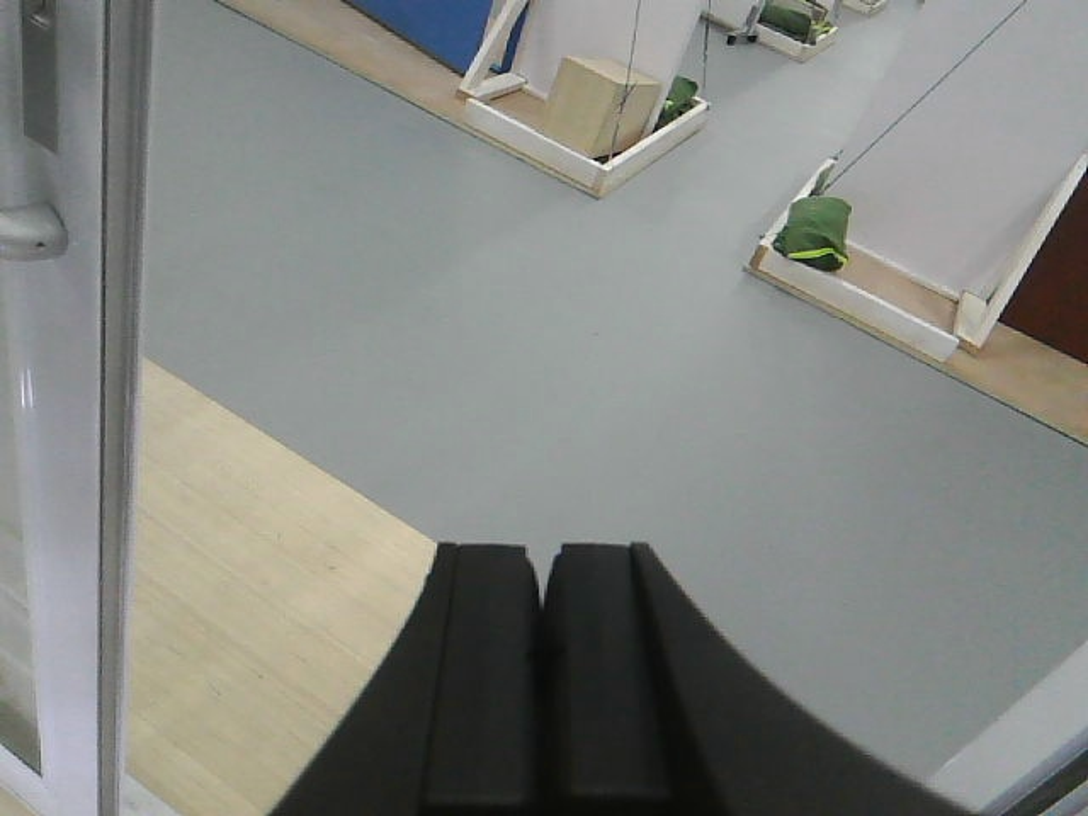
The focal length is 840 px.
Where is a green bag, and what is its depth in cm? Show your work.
Location: (813, 230)
Opposite edges: (780, 230), (846, 235)
Span in pixels = sqrt((846 - 780)^2 + (235 - 230)^2) = 66 px
Real span ≈ 20.2 cm
Distance = focal length * real span / span in pixels = 840 * 20.2 / 66 = 257.1 cm
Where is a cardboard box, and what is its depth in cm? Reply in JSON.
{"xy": [599, 102], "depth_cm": 255.6}
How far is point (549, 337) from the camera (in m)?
1.921
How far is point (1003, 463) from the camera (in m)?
2.103
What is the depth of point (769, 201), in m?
3.032
